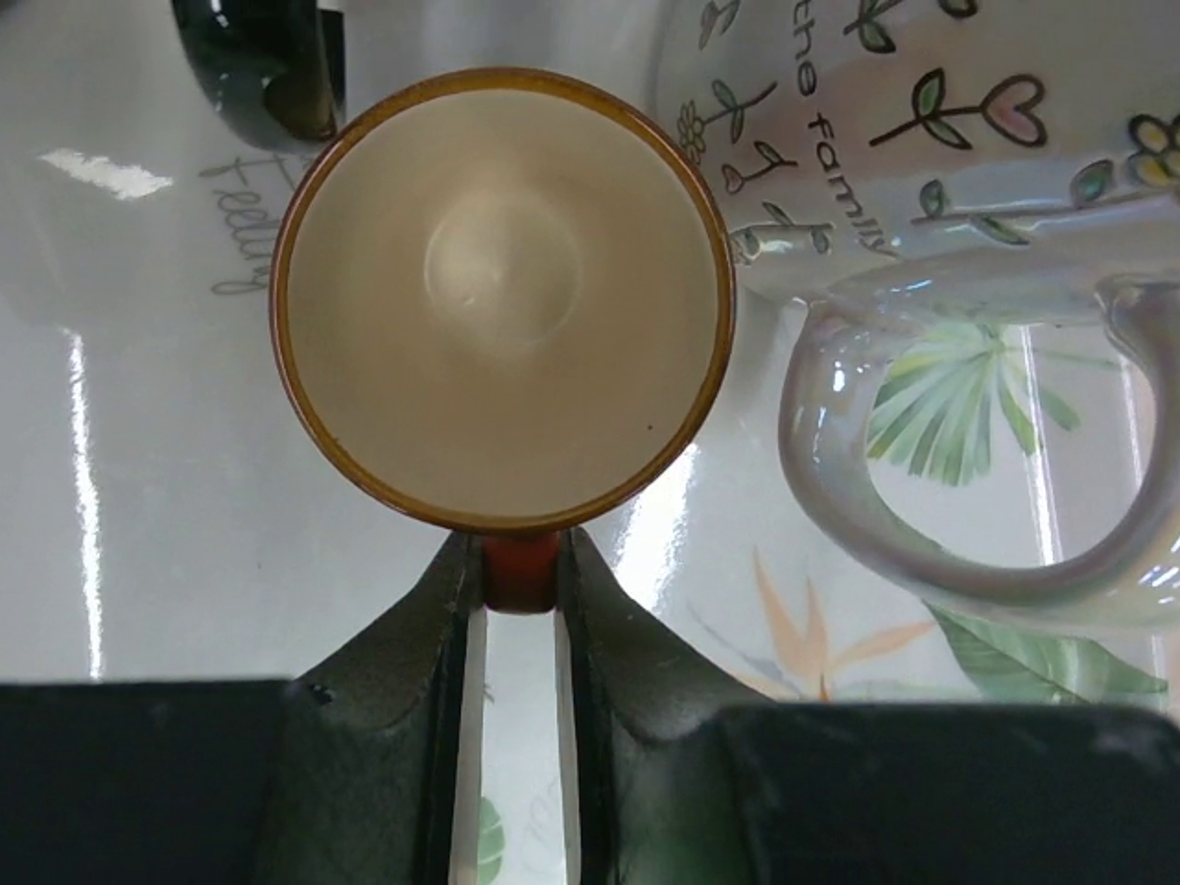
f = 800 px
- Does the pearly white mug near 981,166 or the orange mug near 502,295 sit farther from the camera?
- The orange mug.
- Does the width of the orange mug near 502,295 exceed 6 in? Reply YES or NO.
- NO.
